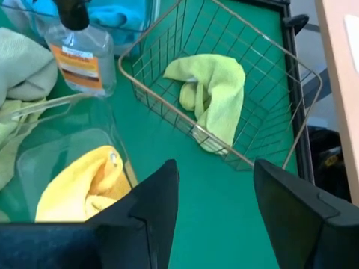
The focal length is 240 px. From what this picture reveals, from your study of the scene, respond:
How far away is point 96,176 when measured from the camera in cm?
36.4

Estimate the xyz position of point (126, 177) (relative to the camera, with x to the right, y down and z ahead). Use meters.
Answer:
(-0.081, 0.066, 0.373)

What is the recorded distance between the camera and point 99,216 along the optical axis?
0.06 m

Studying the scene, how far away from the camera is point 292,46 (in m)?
0.58

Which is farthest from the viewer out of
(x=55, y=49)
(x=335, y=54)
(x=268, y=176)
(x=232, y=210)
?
(x=335, y=54)

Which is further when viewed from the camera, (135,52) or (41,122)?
(135,52)

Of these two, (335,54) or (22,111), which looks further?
(335,54)

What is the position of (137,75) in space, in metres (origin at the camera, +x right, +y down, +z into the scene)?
(-0.082, -0.116, 0.481)

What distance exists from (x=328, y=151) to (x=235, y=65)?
2.635ft

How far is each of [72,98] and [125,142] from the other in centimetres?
12.1

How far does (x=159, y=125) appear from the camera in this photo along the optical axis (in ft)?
1.50

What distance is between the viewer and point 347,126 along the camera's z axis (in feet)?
1.74

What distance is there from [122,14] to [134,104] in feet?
0.51

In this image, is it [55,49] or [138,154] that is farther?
[138,154]

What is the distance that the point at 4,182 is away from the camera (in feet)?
1.22

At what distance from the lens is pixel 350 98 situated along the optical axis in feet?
1.83

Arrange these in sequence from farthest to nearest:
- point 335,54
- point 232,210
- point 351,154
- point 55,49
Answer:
point 335,54 → point 351,154 → point 232,210 → point 55,49

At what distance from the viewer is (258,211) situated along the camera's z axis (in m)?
0.44

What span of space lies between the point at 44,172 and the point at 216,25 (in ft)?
1.55

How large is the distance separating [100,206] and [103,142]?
143 millimetres

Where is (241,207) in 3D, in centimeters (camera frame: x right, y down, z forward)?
(11.5, 13.4, 43.8)

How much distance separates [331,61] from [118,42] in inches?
20.65

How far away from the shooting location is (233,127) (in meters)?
0.44
